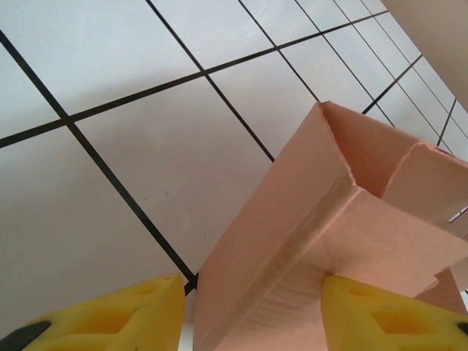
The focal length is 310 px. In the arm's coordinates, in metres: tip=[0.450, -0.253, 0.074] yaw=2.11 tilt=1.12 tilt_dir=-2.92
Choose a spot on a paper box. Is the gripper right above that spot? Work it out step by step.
Paper box: pixel (356, 201)
Going straight down, the gripper lands at: (252, 290)
Gap right in the picture ≈ 0.004 m
Gap up in the picture ≈ 0.014 m
Picture right, in the arm's axes = (cos(yaw), sin(yaw)) = (cos(2.11), sin(2.11)) = (-0.513, 0.858)
Picture up, in the arm's axes = (-sin(yaw), cos(yaw)) = (-0.858, -0.513)
Move = gap right × picture right + gap up × picture up = 0.004 × (-0.513, 0.858) + 0.014 × (-0.858, -0.513) = (-0.014, -0.004) m
New position = tip + move = (0.450, -0.253) + (-0.014, -0.004) = (0.436, -0.257) m
Length of the move = √((-0.014)² + (-0.004)²) = 0.015 m
Lined up (within 0.02 m)? 0.015 < 0.02, so yes
